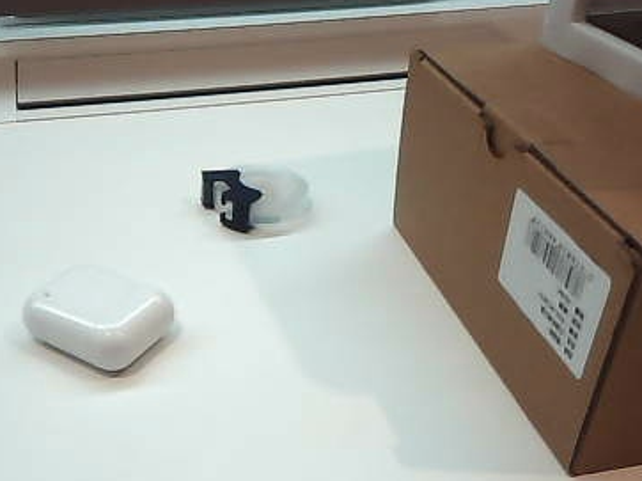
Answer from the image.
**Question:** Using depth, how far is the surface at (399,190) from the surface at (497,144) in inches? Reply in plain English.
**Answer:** Measured point to point, the surface at (399,190) and the surface at (497,144) are 4.0 inches apart.

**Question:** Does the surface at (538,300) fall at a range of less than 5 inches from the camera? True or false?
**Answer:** false

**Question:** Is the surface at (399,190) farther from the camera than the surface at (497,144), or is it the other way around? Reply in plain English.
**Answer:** Looking at the surface at (399,190) and the surface at (497,144), the one further back is the surface at (399,190).

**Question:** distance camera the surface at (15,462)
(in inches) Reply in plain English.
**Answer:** The estimated depth of the surface at (15,462) from the camera is 10.5 inches.

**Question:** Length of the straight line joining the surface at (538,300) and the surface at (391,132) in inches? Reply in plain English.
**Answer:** The surface at (538,300) and the surface at (391,132) are 9.7 inches apart.

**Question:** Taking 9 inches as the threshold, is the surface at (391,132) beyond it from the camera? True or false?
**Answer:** true

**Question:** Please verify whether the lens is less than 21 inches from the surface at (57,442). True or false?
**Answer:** true

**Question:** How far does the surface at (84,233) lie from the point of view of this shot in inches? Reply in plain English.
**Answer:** Looking through the camera, the surface at (84,233) is about 15.5 inches away.

